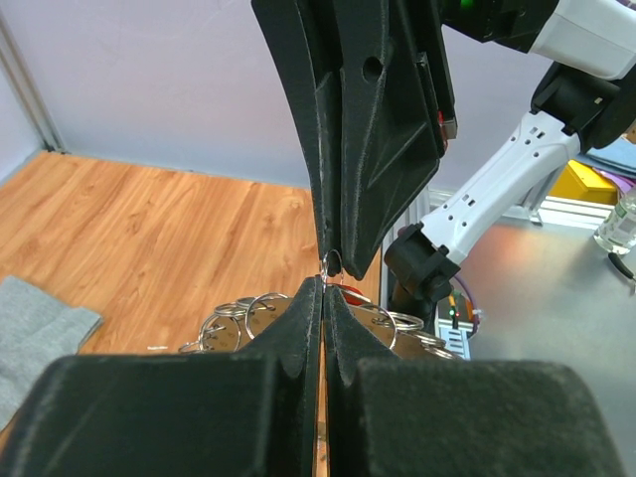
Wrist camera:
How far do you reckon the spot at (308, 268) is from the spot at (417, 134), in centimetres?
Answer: 47.3 cm.
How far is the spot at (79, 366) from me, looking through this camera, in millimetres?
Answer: 34 mm.
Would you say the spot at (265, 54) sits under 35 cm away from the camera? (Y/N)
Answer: N.
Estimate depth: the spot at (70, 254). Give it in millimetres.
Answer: 612 mm.
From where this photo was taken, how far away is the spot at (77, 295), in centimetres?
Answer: 56.2 cm.
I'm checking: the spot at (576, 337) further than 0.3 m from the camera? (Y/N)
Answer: Y.
